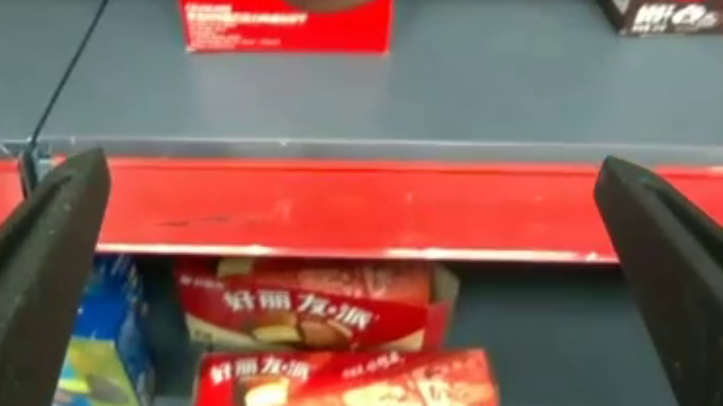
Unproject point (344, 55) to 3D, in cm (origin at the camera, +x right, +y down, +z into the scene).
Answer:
(-0.9, -7.2, 31.0)

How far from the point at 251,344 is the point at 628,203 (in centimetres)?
58.6

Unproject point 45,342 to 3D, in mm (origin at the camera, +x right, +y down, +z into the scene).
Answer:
(-46, 20, 89)

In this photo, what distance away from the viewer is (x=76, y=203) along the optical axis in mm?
102

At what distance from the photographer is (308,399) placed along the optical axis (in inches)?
20.38

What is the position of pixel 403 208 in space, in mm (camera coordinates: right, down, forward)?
(16, 2, 265)

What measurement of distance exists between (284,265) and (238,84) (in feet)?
1.076

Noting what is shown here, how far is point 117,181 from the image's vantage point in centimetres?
25.8

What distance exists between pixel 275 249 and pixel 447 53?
0.130 m

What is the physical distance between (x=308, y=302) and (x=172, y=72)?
35.1cm

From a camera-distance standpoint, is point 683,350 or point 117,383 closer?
point 683,350

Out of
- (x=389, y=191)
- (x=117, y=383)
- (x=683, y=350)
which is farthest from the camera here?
(x=117, y=383)

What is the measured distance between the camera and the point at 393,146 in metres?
0.264

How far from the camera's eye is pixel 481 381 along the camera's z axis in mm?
537

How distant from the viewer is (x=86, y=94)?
27.9 centimetres

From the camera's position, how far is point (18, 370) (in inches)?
3.13

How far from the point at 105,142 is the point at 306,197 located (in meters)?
0.087

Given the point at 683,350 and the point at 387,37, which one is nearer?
the point at 683,350

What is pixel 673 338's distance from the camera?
0.101 metres

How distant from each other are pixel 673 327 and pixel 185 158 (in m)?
0.206

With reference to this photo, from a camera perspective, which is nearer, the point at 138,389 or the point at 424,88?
the point at 424,88

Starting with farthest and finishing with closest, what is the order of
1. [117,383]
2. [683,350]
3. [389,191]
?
1. [117,383]
2. [389,191]
3. [683,350]

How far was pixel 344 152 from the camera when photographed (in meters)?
0.265
